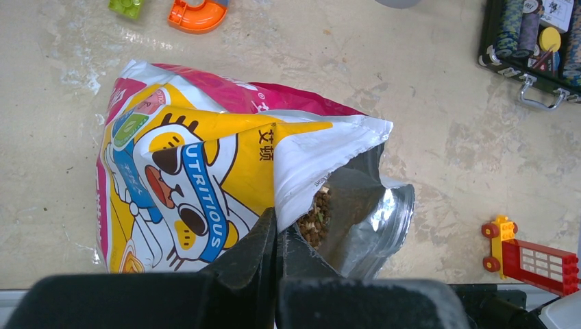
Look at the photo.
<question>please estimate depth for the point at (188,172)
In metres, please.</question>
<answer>0.166m</answer>
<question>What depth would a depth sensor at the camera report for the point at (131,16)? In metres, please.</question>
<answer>0.355m</answer>
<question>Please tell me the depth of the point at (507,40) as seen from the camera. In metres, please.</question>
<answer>0.516m</answer>
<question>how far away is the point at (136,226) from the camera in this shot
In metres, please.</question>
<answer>0.210m</answer>
